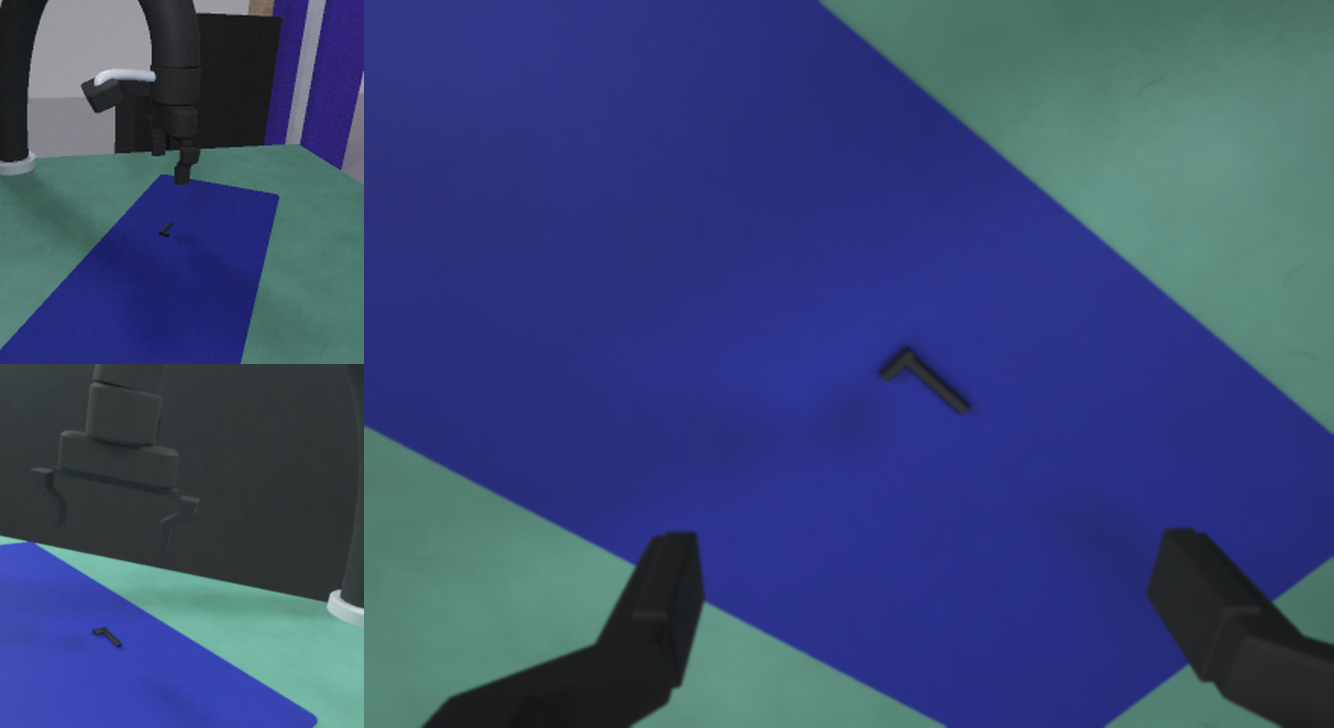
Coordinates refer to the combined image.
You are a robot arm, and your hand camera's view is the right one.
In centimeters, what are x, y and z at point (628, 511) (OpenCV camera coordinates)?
(-9.9, 6.6, 25.9)

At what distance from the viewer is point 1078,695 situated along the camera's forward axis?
306mm

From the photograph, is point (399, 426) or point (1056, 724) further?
point (1056, 724)

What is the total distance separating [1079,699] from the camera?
30.7cm

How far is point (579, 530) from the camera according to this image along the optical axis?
0.863 ft

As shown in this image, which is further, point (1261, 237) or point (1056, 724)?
point (1056, 724)

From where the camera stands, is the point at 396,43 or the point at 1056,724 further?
the point at 1056,724

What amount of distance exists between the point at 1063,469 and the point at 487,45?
0.867 feet

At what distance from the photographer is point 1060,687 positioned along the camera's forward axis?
0.304m

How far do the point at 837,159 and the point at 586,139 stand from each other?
0.283 ft

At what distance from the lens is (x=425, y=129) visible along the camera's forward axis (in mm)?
197

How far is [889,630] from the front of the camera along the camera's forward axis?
0.944 feet

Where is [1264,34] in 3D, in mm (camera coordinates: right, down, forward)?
(135, -107, 187)

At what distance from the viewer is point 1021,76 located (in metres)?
0.192

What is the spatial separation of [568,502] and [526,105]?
0.162 m

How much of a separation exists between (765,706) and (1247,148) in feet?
1.102

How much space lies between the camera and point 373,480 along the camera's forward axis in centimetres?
25.4
